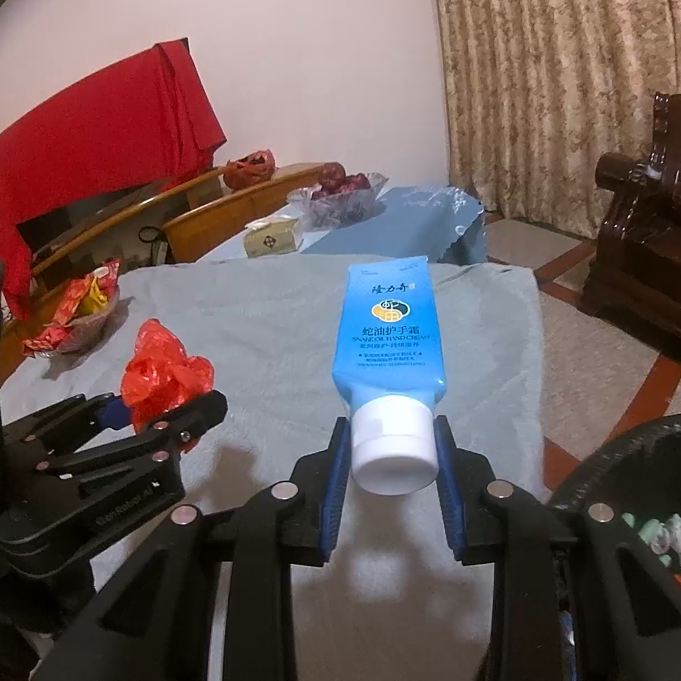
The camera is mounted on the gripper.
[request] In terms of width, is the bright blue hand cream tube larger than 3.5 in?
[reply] no
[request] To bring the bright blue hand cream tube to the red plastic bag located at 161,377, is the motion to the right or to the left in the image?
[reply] left
